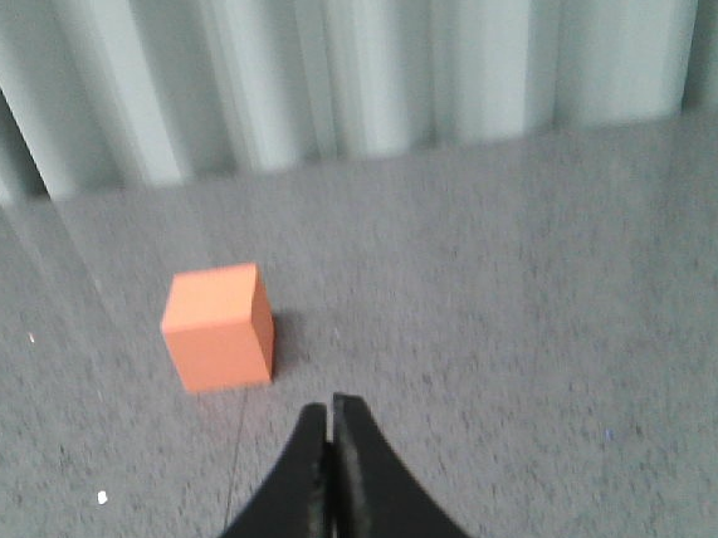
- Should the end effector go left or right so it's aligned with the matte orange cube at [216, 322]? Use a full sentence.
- To reach the matte orange cube at [216, 322], the hand has to go left.
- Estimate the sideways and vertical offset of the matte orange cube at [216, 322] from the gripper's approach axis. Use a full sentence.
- In the tool frame, pointing the fingers straight at the matte orange cube at [216, 322] calls for a shift of 74 millimetres left and 97 millimetres down.
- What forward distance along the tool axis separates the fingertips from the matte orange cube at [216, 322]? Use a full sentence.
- Along the gripper's pointing direction, the matte orange cube at [216, 322] lies ahead of the fingertips by 266 millimetres.
